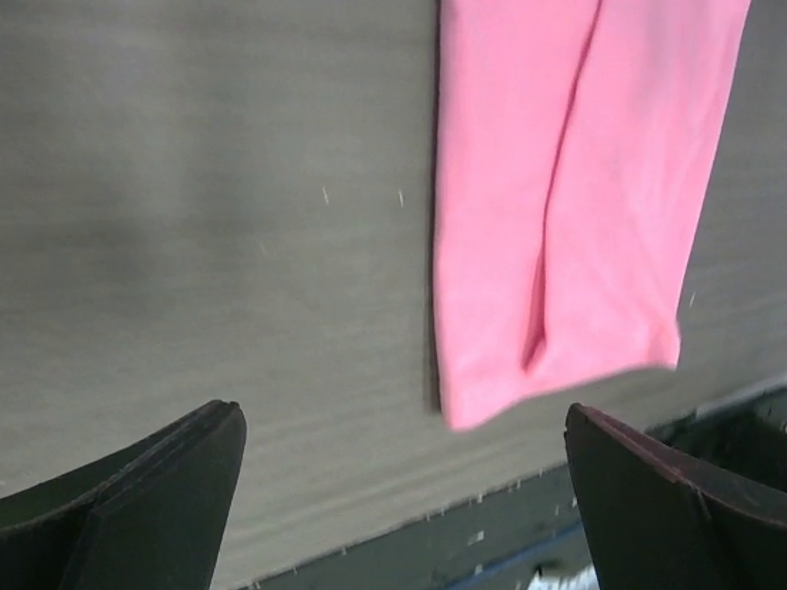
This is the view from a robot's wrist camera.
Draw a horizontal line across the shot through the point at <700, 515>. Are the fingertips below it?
no
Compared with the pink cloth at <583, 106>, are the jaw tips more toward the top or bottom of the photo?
bottom
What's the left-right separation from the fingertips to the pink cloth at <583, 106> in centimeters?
right: 8.7
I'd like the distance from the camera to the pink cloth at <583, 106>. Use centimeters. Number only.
27.2
